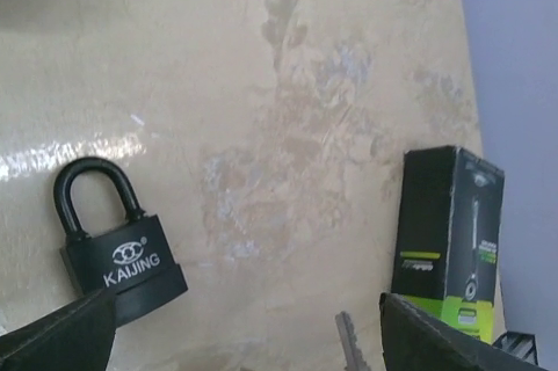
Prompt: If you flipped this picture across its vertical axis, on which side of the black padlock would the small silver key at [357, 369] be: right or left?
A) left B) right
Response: A

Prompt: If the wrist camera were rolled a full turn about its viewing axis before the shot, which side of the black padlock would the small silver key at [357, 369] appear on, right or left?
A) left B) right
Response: B

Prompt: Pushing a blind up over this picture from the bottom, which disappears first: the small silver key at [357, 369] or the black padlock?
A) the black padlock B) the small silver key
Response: B

